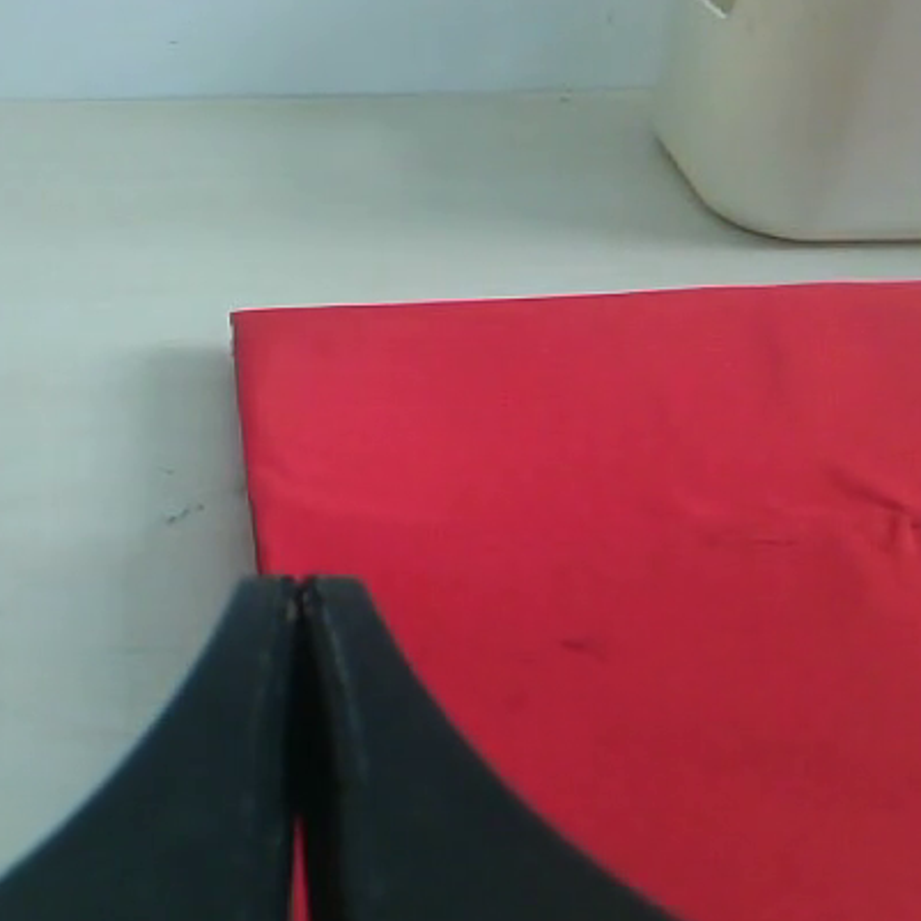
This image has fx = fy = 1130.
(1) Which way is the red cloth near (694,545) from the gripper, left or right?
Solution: Right
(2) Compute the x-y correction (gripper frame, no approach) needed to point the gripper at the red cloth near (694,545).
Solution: 11.9 centimeters right, 10.2 centimeters down
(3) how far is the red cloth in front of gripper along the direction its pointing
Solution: 20.1 centimeters
